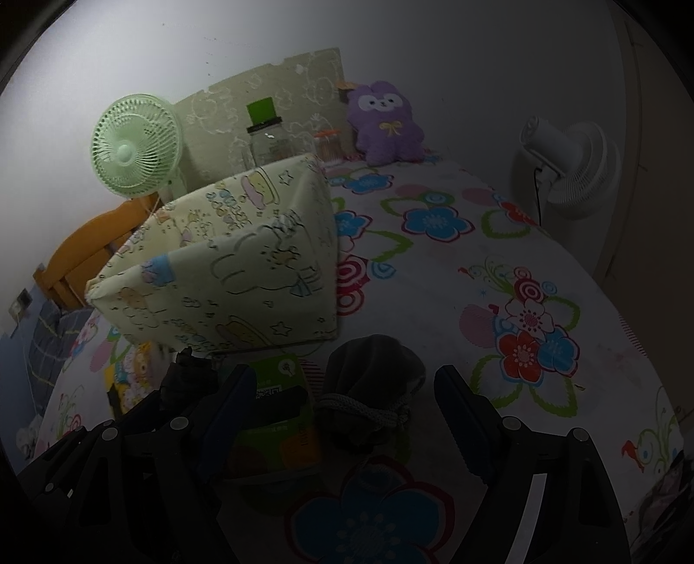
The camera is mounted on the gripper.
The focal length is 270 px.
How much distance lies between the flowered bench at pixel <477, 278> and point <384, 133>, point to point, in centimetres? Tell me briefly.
The flowered bench at pixel <477, 278> and point <384, 133> sit about 37.6 cm from each other.
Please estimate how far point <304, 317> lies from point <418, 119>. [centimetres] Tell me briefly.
The distance from point <304, 317> to point <418, 119> is 61.3 cm.
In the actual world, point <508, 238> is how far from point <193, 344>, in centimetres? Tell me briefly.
The vector from point <508, 238> to point <193, 344> has a length of 31.0 cm.
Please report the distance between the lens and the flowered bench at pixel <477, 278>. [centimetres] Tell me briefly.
The range from the camera to the flowered bench at pixel <477, 278> is 20.4 cm.
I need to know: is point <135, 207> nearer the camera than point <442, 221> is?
no
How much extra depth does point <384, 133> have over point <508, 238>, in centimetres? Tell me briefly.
The front-to-back separation from point <508, 238> back to point <384, 133> is 20.1 cm.
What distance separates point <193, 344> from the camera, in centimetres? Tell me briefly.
From the viewpoint of this photo, point <193, 344> is 18.7 cm away.
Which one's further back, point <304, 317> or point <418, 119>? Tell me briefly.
When point <304, 317> and point <418, 119> are compared by camera distance, the farther is point <418, 119>.
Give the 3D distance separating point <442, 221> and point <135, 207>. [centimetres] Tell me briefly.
In the real scene, point <442, 221> and point <135, 207> are separated by 76.5 cm, point to point.
